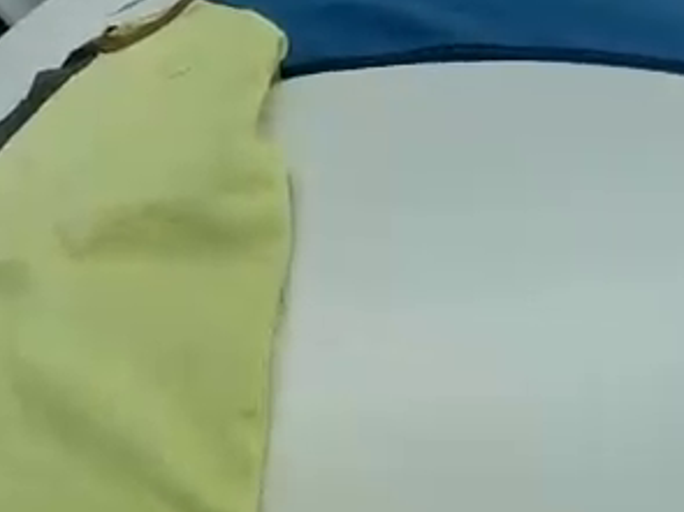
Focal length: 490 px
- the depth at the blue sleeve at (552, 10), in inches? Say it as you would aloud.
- Eight inches.
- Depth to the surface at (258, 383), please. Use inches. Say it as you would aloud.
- Five inches.
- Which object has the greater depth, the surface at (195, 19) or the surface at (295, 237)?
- The surface at (195, 19).
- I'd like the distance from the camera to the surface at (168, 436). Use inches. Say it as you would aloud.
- Five inches.
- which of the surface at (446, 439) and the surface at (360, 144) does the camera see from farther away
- The surface at (360, 144).
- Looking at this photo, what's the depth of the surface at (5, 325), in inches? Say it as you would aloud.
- Eight inches.
